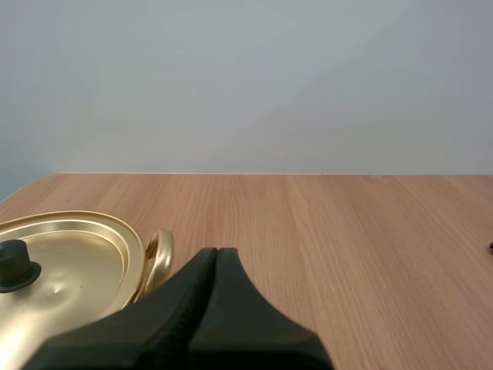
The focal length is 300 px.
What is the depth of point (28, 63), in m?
0.410
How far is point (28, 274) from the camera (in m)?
0.200
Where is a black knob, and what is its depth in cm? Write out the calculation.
Position in the image: (16, 264)
Edge pixels: (20, 240), (20, 288)
Size in the image = 288 - 240 = 48 px
Physical size ≈ 3.2 cm
Depth = focal length × physical size / size in the image = 300 × 3.2 / 48 = 20.0 cm
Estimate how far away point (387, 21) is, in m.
0.392
